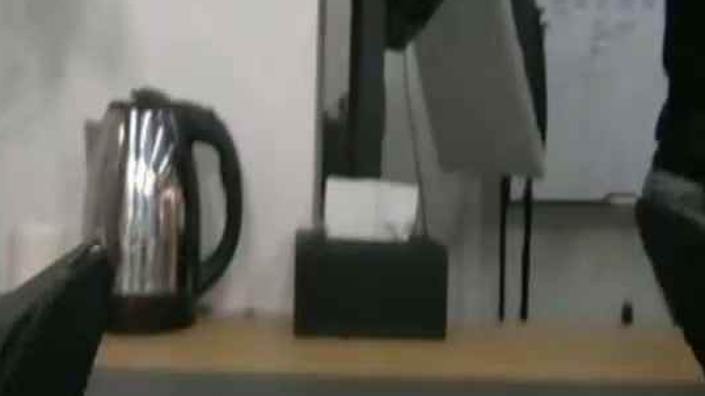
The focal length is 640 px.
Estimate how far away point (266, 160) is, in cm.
91.7
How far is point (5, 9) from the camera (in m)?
0.920
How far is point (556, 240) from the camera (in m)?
2.962
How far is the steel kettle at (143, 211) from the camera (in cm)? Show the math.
True size ≈ 19.8 cm
Edges: (85, 209), (242, 215)
Size in the image = sqrt((242 - 85)^2 + (215 - 209)^2) = 157 px
Depth = focal length * true size / size in the image = 640 * 19.8 / 157 = 80.7 cm
